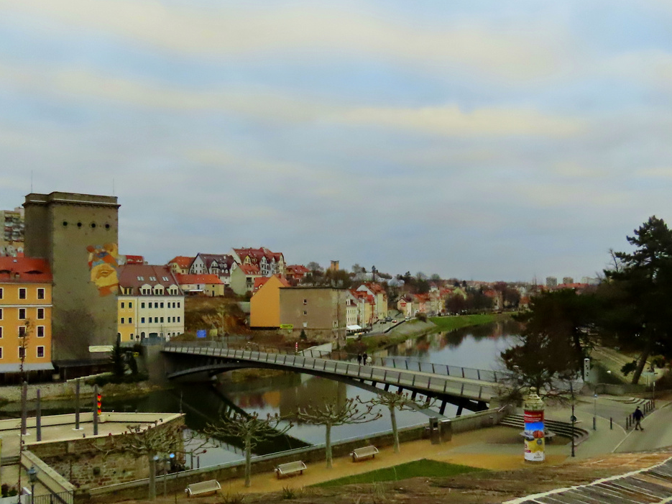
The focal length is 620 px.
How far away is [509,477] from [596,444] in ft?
69.8

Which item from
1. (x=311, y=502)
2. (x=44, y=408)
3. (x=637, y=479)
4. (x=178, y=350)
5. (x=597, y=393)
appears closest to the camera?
(x=311, y=502)

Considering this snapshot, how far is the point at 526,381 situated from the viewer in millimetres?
29035

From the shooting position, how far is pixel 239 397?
183 ft

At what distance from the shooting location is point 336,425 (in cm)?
3780

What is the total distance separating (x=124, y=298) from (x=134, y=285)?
6.70 ft

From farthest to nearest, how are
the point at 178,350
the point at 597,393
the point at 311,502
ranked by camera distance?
the point at 178,350 → the point at 597,393 → the point at 311,502

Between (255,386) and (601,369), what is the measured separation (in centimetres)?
3292

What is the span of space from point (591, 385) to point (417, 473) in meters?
20.6

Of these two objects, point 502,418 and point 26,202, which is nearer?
point 502,418

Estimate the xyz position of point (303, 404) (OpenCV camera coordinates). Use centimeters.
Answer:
(-252, 1201, 4835)

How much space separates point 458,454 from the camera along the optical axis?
79.6 ft

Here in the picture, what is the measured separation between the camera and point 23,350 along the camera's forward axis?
2039 inches

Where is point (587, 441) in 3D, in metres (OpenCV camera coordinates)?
(10.30, 7.79, 24.93)

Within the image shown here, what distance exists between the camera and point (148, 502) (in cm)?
392

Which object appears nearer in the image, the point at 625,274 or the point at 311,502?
the point at 311,502

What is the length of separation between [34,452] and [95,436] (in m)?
2.59

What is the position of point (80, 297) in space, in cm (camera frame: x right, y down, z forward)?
(-2388, 433, 5854)

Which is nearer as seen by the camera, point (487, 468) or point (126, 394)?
point (487, 468)

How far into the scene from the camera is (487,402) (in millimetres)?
31207

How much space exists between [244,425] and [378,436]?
6834mm

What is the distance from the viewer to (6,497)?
16.7 m

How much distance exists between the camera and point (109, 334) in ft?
195
